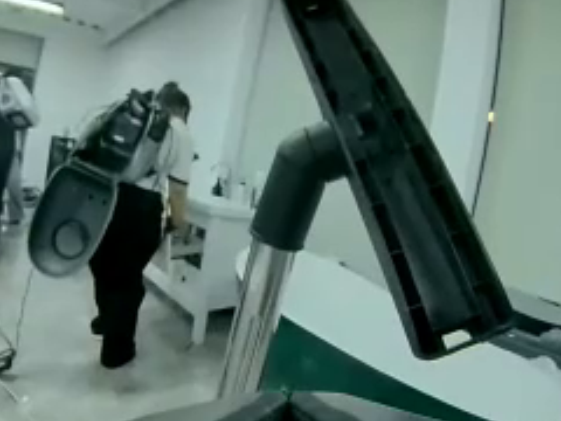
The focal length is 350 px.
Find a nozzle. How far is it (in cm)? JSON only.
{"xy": [382, 176], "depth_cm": 17.3}
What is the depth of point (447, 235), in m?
0.155
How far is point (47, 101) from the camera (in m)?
4.205
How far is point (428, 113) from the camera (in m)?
1.693
